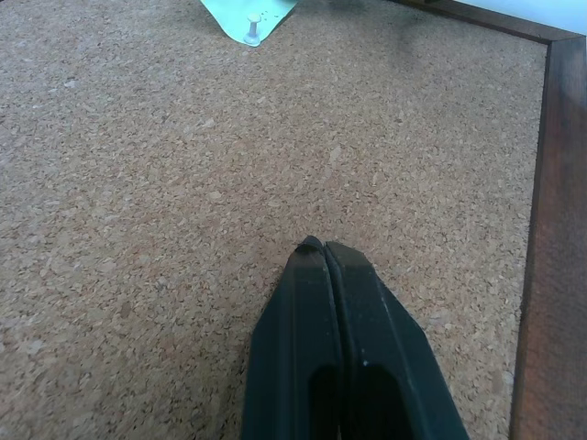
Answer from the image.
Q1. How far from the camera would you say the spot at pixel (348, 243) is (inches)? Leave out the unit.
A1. 4.2

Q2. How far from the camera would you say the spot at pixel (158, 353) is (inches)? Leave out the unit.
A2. 3.4

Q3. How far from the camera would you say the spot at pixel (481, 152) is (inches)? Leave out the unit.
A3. 5.4

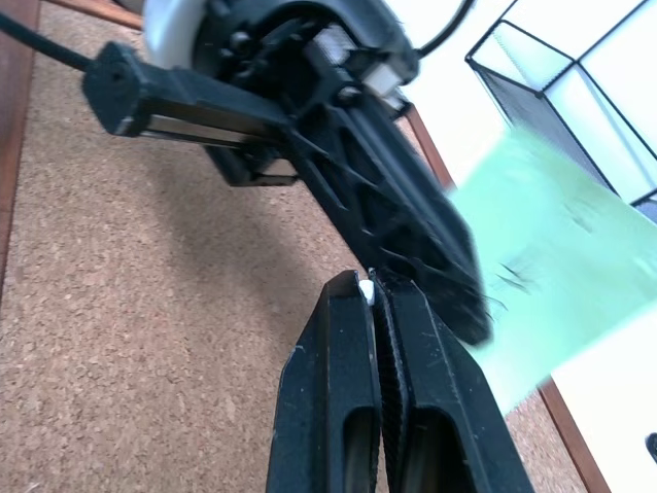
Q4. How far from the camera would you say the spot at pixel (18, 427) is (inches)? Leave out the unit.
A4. 4.4

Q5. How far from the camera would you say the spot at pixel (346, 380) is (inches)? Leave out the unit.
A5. 2.4

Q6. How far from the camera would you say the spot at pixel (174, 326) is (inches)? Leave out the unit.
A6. 5.8

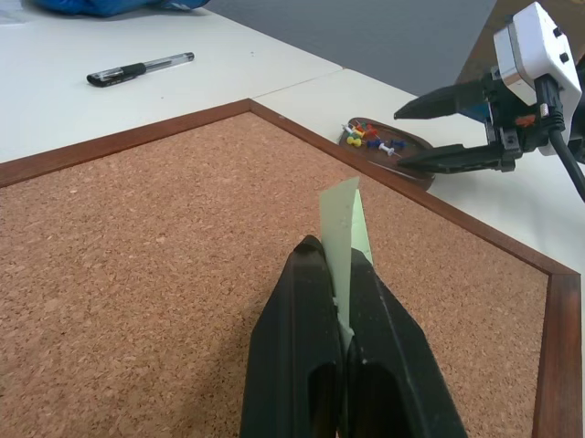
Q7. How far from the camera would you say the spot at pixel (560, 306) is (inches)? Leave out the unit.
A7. 7.9

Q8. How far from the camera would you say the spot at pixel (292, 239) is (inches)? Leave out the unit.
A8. 7.7

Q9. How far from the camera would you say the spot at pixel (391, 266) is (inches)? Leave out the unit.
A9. 7.8

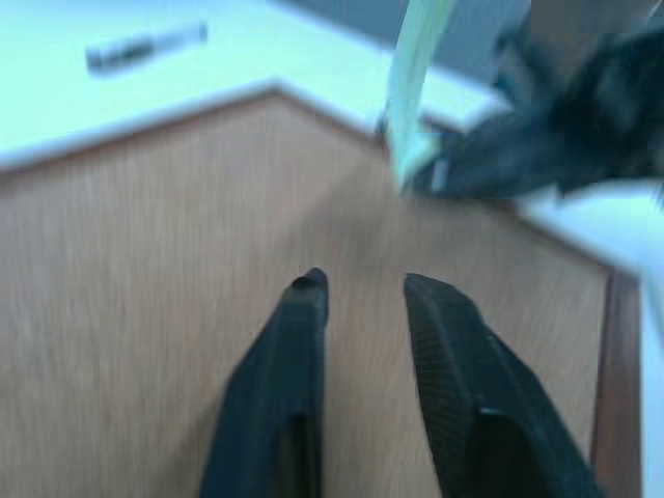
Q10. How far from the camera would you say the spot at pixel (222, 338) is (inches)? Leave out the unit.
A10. 6.1

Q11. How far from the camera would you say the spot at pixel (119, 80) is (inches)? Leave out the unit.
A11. 11.5

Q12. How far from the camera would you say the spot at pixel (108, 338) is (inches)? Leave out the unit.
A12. 5.7

